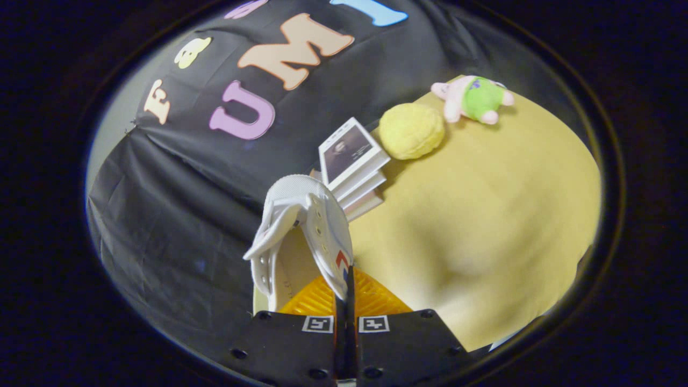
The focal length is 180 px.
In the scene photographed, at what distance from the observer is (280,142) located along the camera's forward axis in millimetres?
729

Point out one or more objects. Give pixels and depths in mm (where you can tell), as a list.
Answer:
- yellow ball (411, 131): 329 mm
- white shoe (301, 226)
- soft toy (476, 99): 232 mm

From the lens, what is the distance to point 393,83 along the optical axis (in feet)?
1.682

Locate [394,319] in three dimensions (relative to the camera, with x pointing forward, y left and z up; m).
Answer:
(0.062, -0.022, -0.064)

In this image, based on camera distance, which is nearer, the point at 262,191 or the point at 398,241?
the point at 398,241

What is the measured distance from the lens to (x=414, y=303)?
241 mm

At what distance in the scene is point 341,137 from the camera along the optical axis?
0.501 metres

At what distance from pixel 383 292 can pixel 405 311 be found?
0.080ft

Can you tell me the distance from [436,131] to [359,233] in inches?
12.59

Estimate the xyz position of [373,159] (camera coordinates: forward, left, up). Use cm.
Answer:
(35.2, -5.3, 9.7)

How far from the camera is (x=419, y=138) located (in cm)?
32.7

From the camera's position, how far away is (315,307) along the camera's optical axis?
0.275ft

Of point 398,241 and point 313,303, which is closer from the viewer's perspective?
point 313,303

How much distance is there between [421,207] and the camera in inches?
13.31

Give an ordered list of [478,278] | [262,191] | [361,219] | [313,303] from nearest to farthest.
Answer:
[313,303]
[478,278]
[361,219]
[262,191]

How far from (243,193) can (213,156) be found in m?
0.313

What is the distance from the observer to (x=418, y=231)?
314 millimetres

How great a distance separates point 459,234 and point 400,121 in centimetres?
29.8
